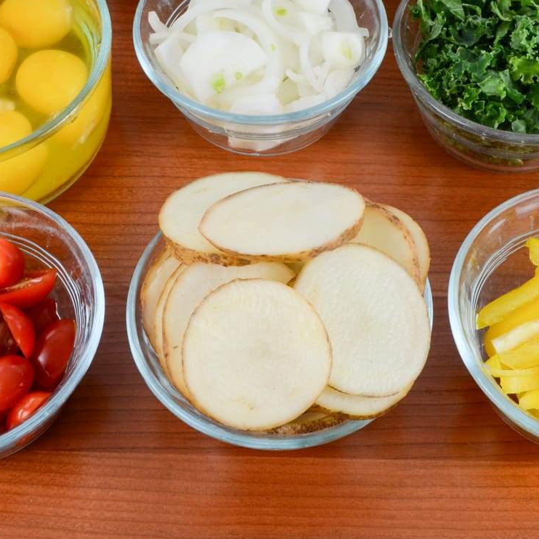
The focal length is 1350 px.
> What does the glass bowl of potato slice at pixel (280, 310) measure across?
12.3cm.
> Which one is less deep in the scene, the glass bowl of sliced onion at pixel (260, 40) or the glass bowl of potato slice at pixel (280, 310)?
The glass bowl of potato slice.
